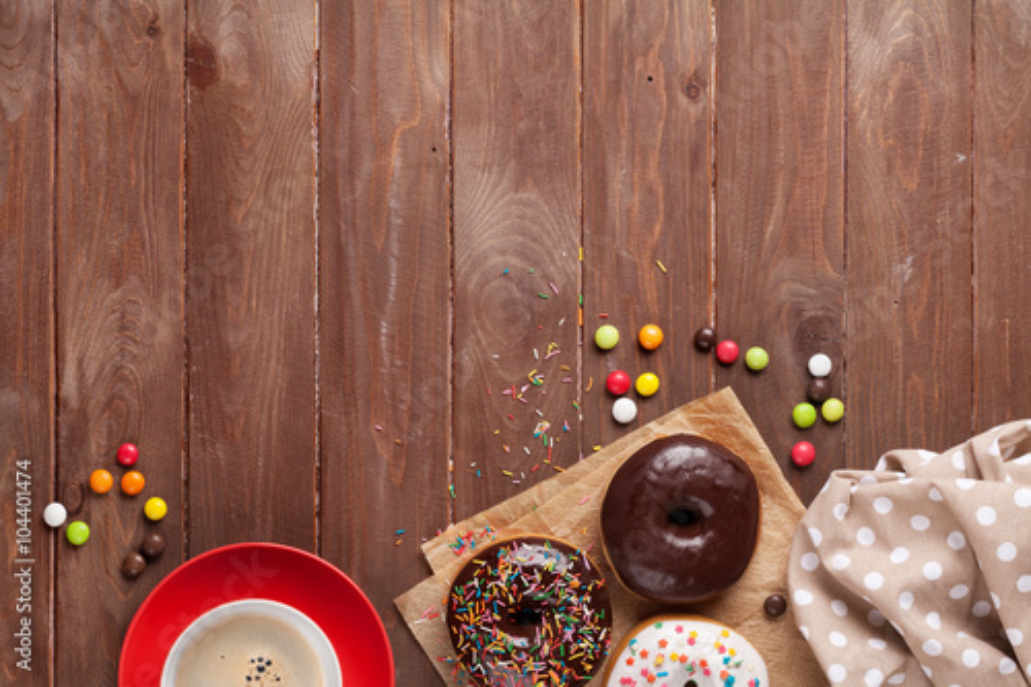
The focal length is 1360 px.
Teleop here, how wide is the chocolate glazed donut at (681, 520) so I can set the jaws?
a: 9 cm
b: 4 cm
a
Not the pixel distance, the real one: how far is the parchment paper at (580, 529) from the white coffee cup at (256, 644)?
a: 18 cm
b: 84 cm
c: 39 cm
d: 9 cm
a
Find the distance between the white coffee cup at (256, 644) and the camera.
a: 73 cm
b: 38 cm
a
